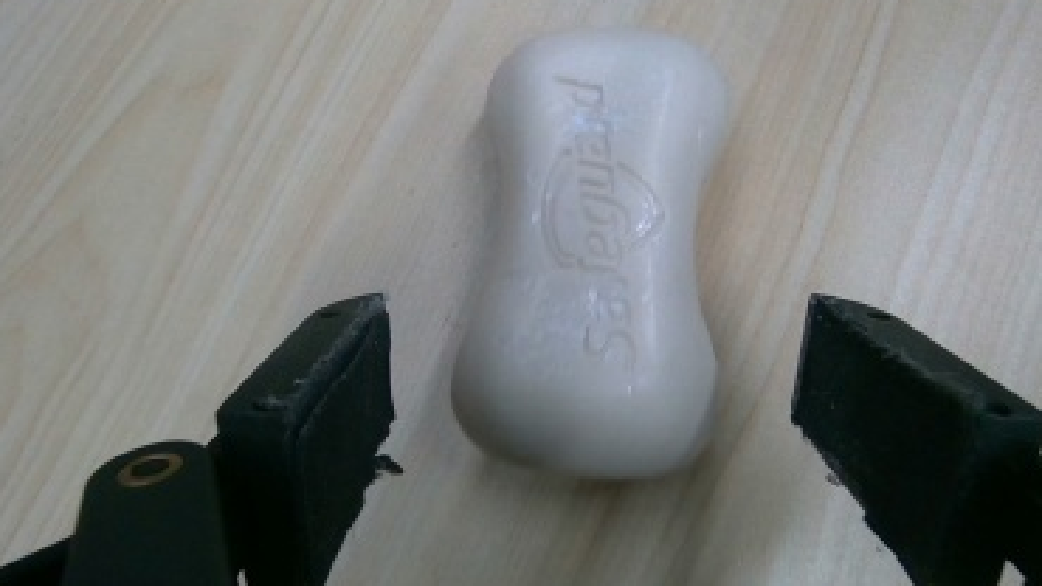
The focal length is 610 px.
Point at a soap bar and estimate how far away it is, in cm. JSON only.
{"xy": [584, 370], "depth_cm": 10.6}
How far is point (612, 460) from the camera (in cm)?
10.8
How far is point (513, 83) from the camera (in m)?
0.124
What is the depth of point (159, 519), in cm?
5.8
